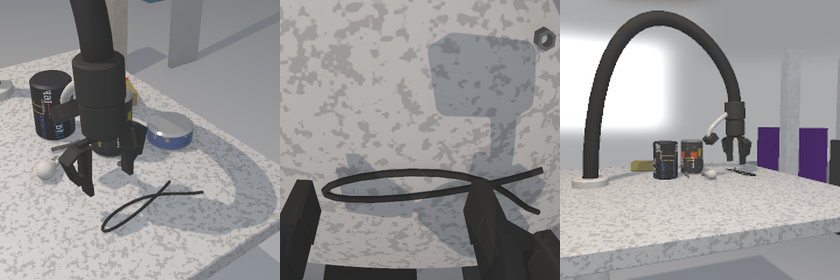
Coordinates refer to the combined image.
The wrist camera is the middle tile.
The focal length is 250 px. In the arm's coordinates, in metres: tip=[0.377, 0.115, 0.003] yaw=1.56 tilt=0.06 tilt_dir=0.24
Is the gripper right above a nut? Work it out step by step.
Nut: pixel (549, 40)
Where the gripper would land: (391, 139)
Error right in the picture ≈ 0.076 m
Error up in the picture ≈ 0.060 m
Picture right, in the arm's axes = (cos(yaw), sin(yaw)) = (cos(1.56), sin(1.56)) = (0.011, 1.000)
Picture up, in the arm's axes = (-sin(yaw), cos(yaw)) = (-1.000, 0.011)
Move = error right · picture right + error up · picture up = 0.076 · (0.011, 1.000) + 0.060 · (-1.000, 0.011) = (-0.059, 0.077) m
Target = tip + move = (0.377, 0.115) + (-0.059, 0.077) = (0.318, 0.192) m
Distance to move = √((-0.059)² + 0.077²) = 0.097 m
Lined up (within 0.02 m)? 0.097 ≥ 0.02, so no
